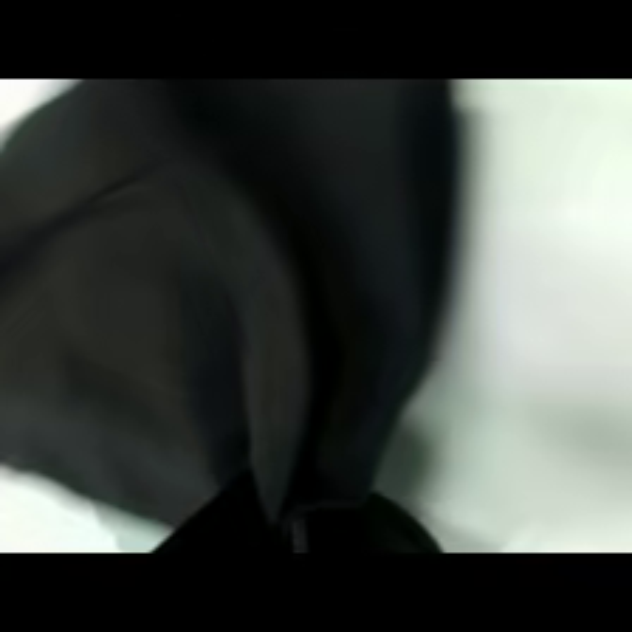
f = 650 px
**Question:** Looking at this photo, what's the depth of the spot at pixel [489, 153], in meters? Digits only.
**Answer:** 0.141

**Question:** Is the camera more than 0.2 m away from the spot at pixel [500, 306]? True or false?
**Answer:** false

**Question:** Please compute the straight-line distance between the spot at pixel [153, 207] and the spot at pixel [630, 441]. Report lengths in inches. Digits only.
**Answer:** 6.2

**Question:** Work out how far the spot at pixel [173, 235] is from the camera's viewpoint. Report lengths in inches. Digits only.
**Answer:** 8.7

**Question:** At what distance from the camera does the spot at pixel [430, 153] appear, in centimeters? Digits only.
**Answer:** 15.9

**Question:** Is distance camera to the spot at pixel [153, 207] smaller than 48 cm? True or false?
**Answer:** true

